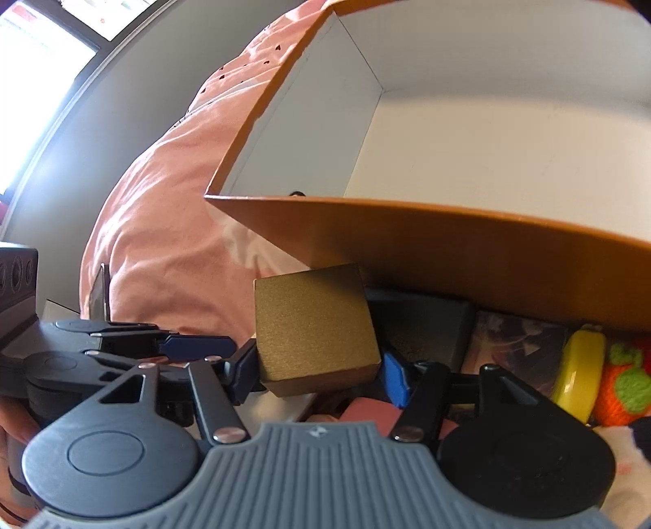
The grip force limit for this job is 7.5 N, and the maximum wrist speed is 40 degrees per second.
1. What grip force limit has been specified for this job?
7.5 N
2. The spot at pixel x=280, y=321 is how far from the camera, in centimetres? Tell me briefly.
Approximately 13.7 centimeters.
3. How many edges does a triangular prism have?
Nine edges
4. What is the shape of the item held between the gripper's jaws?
Roughly a cube
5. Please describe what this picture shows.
A gripper holds a small gold box in front of a larger open box with a white interior, with pink fabric behind and various small items below.
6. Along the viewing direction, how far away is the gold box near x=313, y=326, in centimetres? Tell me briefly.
Approximately 13.4 centimeters.
